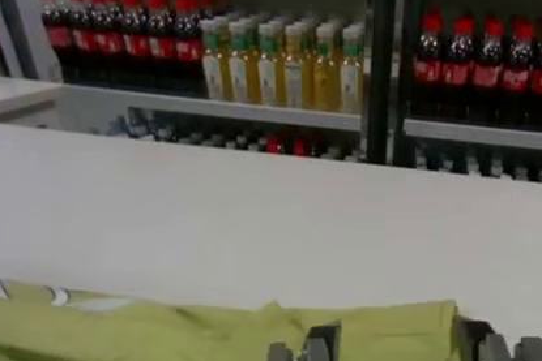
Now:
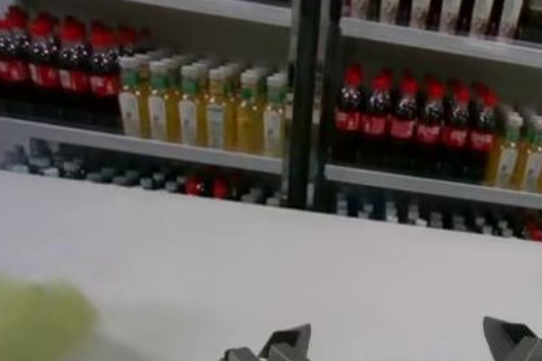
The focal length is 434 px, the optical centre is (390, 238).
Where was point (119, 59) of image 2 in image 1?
[200, 23]
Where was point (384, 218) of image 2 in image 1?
[466, 172]
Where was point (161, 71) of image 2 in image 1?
[239, 31]
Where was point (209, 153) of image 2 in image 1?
[288, 113]
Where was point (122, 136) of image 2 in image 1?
[206, 100]
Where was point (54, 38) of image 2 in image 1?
[142, 7]
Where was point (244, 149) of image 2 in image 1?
[322, 107]
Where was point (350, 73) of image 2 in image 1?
[429, 18]
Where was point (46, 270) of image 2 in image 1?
[149, 231]
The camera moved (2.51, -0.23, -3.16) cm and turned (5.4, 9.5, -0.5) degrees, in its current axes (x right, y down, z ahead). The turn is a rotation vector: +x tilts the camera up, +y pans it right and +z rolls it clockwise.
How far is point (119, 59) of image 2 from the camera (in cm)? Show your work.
Same point in image 1: (200, 23)
Lens distortion: small
Corrected for the turn = (200, 23) rotated by (-5.4, -9.5, 0.5) degrees = (119, 53)
Shift in y = 53 - 59 = -6 px, too small to triangulate
Depth ~ 105.2 cm
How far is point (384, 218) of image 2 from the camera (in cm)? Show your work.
Same point in image 1: (466, 172)
Lens distortion: small
Corrected for the turn = (466, 172) rotated by (-5.4, -9.5, 0.5) degrees = (393, 214)
Shift in x = 393 - 384 = 9 px, too small to triangulate
Depth ~ 125.3 cm
